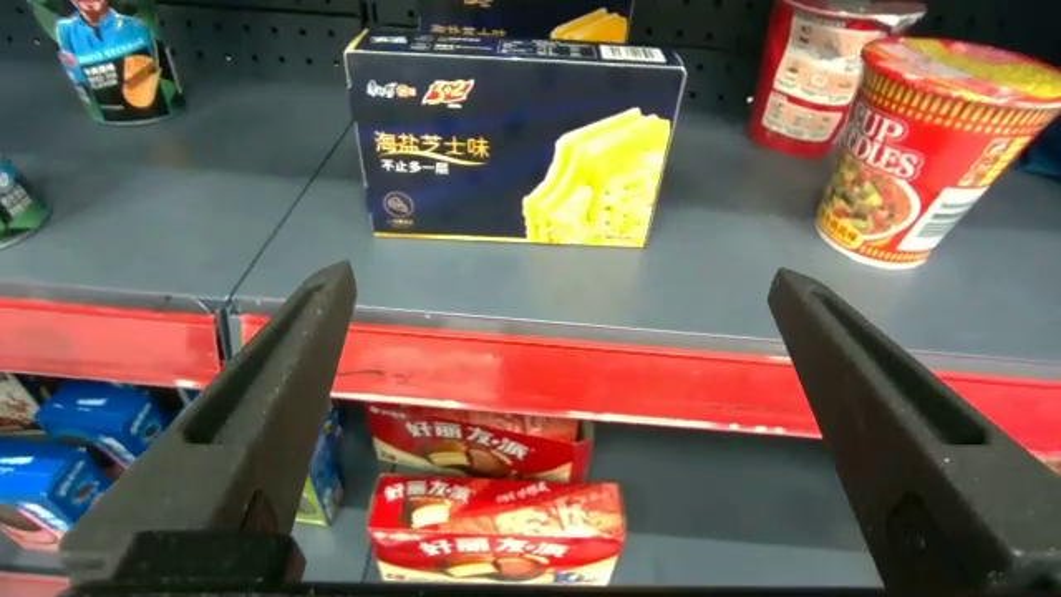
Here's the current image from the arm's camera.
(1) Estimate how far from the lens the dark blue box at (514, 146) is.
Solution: 27.0cm
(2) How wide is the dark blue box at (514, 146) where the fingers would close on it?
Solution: 10.4cm
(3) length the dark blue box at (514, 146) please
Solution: 15.6cm
